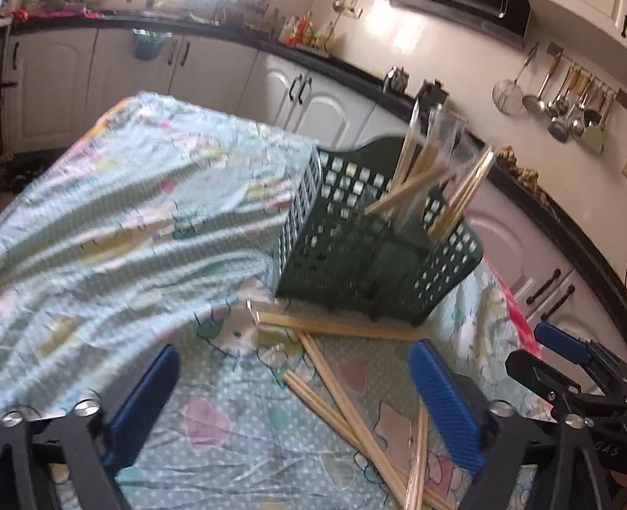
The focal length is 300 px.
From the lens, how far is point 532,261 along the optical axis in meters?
0.629

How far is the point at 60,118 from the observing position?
2.922 ft

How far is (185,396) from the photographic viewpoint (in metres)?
0.167

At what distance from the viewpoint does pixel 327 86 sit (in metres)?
1.045

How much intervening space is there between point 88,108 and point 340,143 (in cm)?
114.0

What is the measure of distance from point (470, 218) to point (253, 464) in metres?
0.800

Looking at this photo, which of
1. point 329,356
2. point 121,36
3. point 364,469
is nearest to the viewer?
point 364,469

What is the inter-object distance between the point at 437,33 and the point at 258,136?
1.324 meters

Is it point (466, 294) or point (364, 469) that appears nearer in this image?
point (364, 469)

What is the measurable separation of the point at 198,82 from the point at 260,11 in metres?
0.796

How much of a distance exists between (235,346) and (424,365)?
5.98 inches

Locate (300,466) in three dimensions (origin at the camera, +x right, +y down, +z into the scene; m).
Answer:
(-0.006, 0.138, 0.162)

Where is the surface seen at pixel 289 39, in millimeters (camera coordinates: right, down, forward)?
(-119, -1314, 1495)

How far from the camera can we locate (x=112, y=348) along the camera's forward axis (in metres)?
0.159

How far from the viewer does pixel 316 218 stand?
0.219m

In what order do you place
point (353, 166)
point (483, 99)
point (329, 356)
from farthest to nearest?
point (483, 99)
point (353, 166)
point (329, 356)

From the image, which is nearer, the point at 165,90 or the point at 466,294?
the point at 466,294

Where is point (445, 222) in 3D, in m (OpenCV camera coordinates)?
(0.144, -0.036, 0.305)

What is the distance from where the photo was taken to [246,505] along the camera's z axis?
12.9 centimetres

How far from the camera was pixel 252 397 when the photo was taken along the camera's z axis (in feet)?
0.616

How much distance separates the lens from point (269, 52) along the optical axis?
1.249 meters

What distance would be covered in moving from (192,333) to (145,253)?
0.094 m
